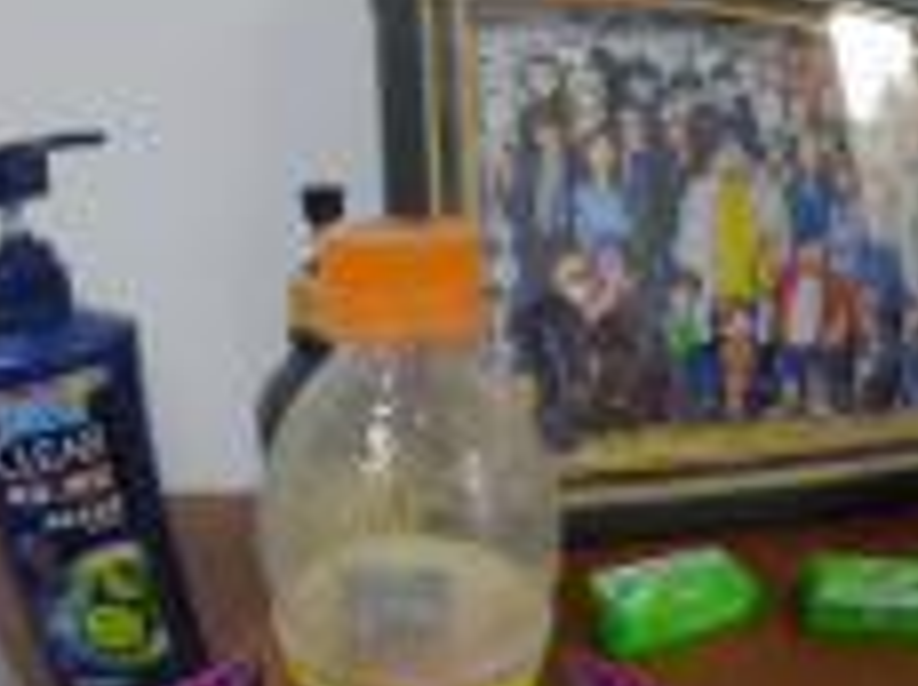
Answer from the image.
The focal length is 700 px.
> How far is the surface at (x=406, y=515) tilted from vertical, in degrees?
24°
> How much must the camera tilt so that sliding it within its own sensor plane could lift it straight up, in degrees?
17°
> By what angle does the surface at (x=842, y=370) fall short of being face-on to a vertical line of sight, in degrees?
81°
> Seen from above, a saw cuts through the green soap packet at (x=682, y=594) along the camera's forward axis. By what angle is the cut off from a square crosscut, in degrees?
15°
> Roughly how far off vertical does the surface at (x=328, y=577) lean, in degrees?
14°
